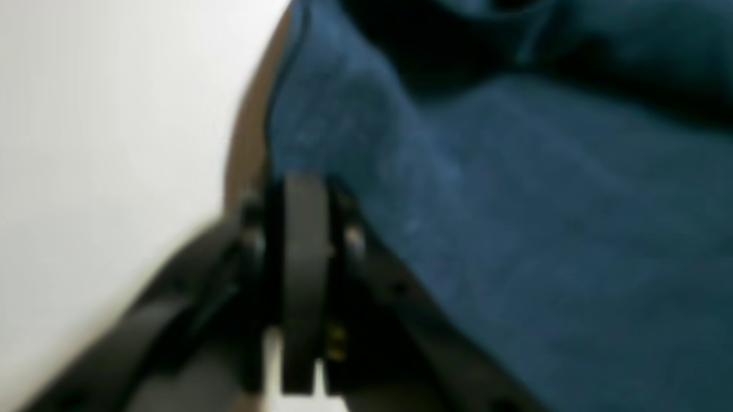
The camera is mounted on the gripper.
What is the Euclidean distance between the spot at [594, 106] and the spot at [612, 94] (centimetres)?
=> about 0.6 cm
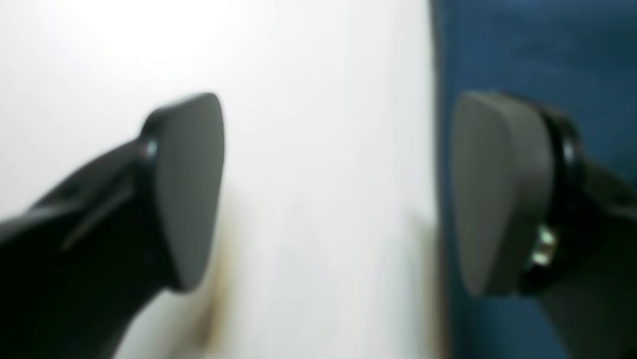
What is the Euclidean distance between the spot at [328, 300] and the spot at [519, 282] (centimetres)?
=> about 8.0 cm
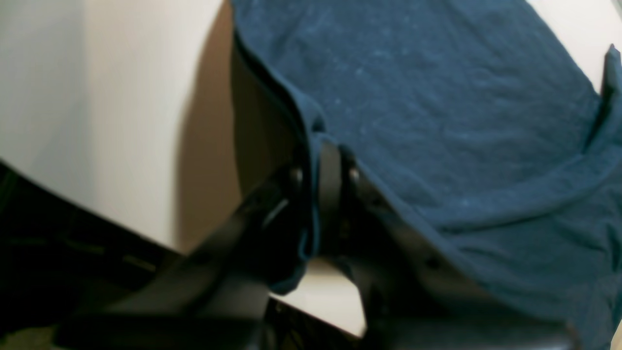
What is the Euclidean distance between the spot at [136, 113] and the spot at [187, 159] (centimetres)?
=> about 4.0 cm
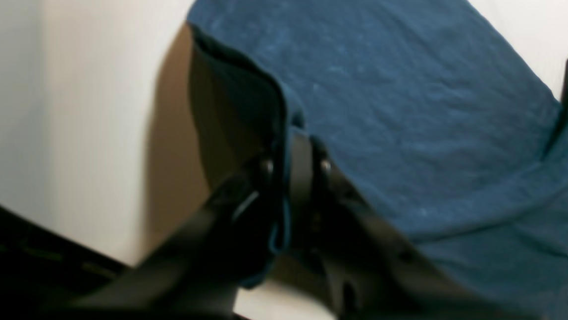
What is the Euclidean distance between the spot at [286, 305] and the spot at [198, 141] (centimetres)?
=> about 13.8 cm
